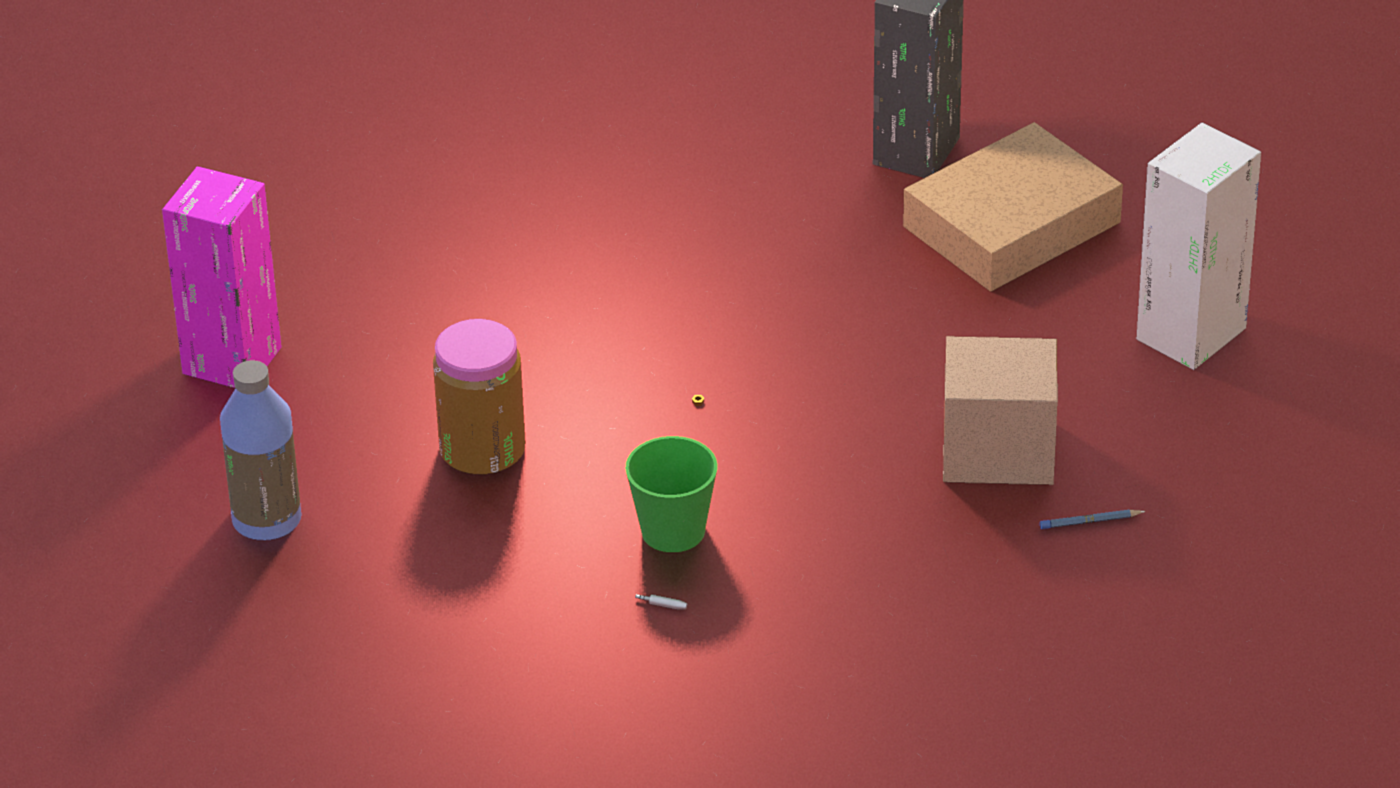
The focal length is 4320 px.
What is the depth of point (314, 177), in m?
4.20
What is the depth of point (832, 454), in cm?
388.2
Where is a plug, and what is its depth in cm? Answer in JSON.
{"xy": [663, 601], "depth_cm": 373.1}
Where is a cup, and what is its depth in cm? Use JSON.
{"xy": [672, 490], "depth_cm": 381.6}
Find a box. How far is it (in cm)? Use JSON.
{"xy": [1197, 245], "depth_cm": 387.1}
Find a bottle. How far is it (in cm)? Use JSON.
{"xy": [259, 456], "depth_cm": 374.5}
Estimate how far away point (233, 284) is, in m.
3.88
